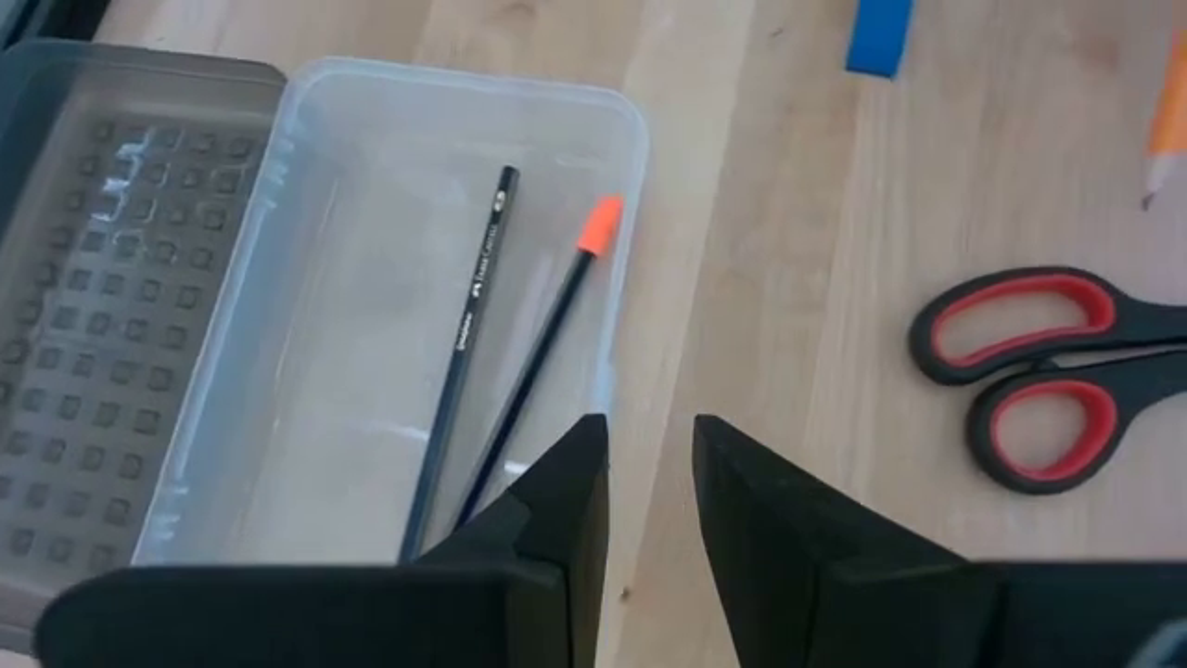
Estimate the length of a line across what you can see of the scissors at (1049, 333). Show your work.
True span ~ 6.5 cm
Edges: (1010, 269), (1118, 444)
Span in pixels = sqrt((1118 - 1010)**2 + (444 - 269)**2) = 206 px
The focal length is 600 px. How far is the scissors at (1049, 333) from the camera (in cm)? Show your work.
Distance = focal length * true span / span in pixels = 600 * 6.5 / 206 = 18.9 cm
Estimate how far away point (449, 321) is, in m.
0.227
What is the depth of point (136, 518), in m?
0.216
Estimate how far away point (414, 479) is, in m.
0.215
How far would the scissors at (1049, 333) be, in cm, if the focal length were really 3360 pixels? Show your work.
Distance = focal length * true span / span in pixels = 3360 * 6.5 / 206 = 106.0 cm
